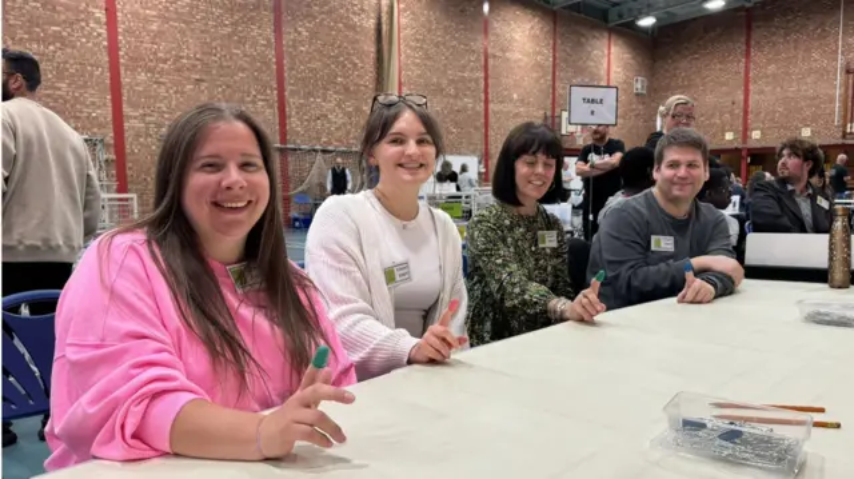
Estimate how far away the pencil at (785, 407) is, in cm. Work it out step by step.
Edge pixels: (711, 403), (825, 410)
Real size across the view ≈ 19.6 cm
Size in the image = √((825 - 711)² + (410 - 403)²) = 114 px
Focal length ≈ 590 px
Depth = focal length · real size / size in the image = 590 · 19.6 / 114 = 101.4 cm
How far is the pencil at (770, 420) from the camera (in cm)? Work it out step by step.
Edge pixels: (714, 417), (841, 426)
Real size across the view ≈ 20.1 cm
Size in the image = √((841 - 714)² + (426 - 417)²) = 127 px
Depth = focal length · real size / size in the image = 590 · 20.1 / 127 = 93.4 cm
